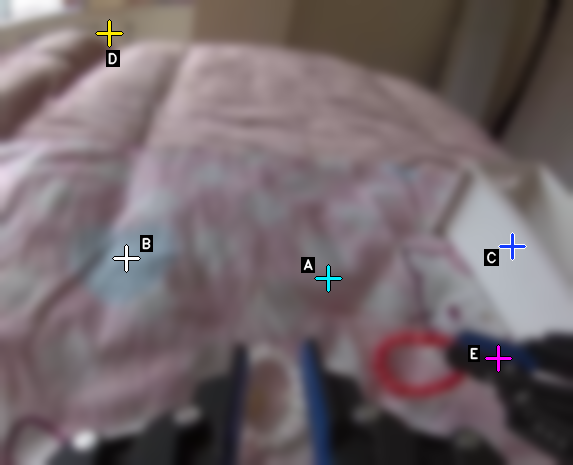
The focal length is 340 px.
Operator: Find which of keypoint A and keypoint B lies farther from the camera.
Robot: Keypoint A
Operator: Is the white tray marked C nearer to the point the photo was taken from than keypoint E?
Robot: No
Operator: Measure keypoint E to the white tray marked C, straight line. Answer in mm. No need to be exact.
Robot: Approximately 152 mm
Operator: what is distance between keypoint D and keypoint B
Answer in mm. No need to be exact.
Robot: Approximately 1635 mm
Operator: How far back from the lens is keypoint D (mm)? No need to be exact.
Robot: Approximately 1269 mm
